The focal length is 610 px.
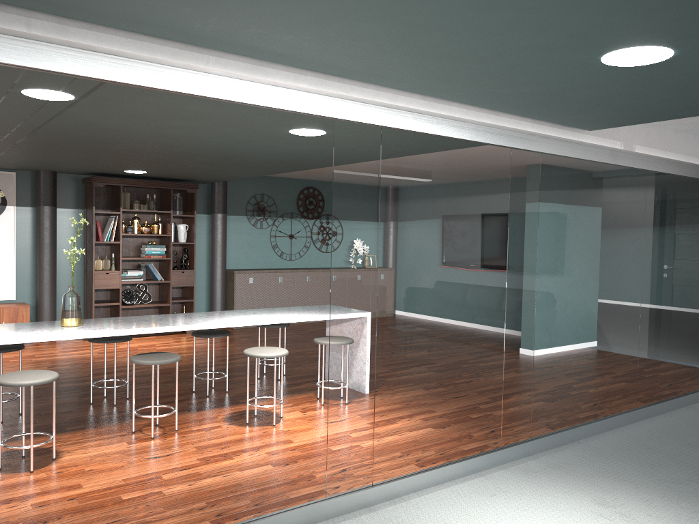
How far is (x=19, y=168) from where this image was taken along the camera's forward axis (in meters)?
7.03

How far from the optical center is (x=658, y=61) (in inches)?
90.1

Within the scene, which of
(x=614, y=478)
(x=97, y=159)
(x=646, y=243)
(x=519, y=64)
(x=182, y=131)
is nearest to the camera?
(x=519, y=64)

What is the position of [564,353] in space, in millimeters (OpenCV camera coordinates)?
(1404, 596, 3958)

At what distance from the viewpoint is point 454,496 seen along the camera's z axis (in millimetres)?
3147

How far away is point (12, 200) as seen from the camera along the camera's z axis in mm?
7140

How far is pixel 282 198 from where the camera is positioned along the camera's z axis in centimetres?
934

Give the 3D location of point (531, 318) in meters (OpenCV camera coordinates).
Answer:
(1.12, 0.35, 3.73)

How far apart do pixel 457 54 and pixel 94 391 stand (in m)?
4.18

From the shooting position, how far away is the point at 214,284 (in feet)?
28.0

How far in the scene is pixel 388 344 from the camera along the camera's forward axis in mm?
3047

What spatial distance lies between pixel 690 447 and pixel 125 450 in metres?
3.62

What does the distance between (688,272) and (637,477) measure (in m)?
2.19

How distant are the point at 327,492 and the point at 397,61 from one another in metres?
1.97

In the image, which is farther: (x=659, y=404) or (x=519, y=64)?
(x=659, y=404)

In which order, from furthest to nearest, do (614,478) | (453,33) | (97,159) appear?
(97,159) > (614,478) > (453,33)

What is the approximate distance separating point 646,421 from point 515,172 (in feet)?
7.70

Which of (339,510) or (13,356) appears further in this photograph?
(13,356)

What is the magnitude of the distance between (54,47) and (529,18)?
5.17ft

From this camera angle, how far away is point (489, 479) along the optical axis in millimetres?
3371

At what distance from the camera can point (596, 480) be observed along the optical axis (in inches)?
134

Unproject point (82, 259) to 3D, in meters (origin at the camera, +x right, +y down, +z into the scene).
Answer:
(-3.38, -0.03, 7.66)

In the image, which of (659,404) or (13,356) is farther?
(13,356)
